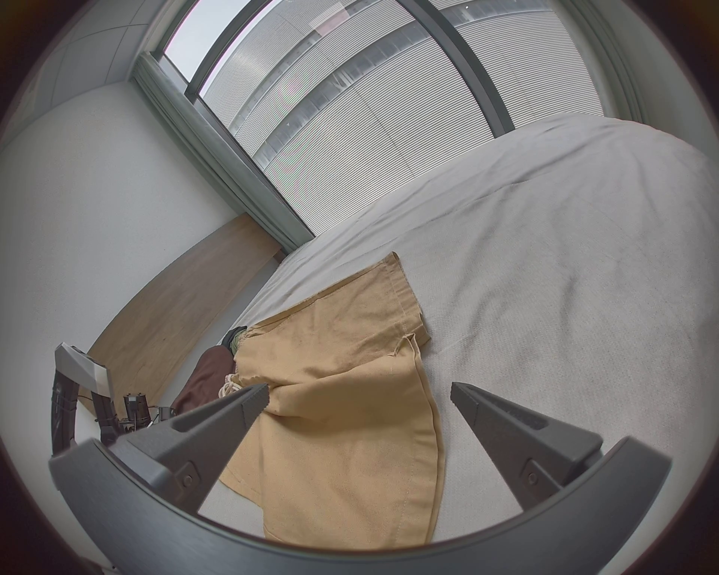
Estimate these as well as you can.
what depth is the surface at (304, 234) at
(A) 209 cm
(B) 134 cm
B
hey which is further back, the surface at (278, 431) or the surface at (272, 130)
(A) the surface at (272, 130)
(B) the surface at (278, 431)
A
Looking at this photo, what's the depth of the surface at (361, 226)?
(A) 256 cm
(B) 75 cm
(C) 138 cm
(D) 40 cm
B
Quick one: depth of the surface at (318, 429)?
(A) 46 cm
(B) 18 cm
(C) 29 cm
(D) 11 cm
B
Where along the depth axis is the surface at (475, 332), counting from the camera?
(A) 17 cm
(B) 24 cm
A
